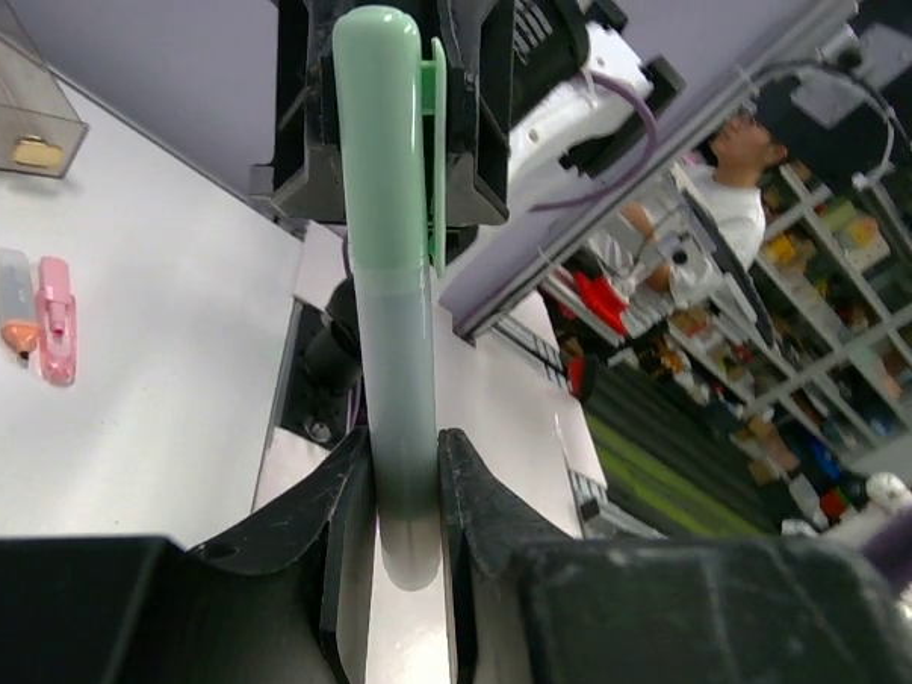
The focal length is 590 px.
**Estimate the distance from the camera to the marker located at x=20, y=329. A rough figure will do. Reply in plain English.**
Estimated at 42 cm.

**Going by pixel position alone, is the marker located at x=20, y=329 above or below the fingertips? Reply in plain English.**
In the photo, the marker located at x=20, y=329 is above the fingertips.

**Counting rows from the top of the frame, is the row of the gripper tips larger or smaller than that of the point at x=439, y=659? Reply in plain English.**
The row number is smaller for the gripper tips.

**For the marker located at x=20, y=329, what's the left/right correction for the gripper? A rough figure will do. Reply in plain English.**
Maybe 29 cm to the left.

